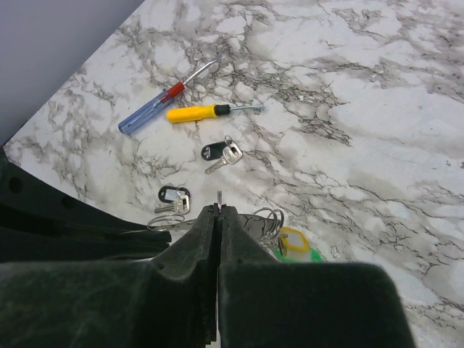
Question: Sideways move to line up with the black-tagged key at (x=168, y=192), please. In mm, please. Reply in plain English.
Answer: The side-to-side move that centers the gripper on the black-tagged key at (x=168, y=192) is 80 mm to the left.

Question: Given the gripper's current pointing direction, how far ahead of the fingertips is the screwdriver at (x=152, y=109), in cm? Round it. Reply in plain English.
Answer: Projected onto the approach axis, the distance from the fingertips to the screwdriver at (x=152, y=109) comes to 28 cm.

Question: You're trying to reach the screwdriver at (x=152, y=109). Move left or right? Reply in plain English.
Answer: Compared with the jaws, the screwdriver at (x=152, y=109) is off to the left.

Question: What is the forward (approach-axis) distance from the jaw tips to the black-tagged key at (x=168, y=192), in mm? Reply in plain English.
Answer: In the pointing direction, the distance still to close between the jaws and the black-tagged key at (x=168, y=192) is 146 mm.

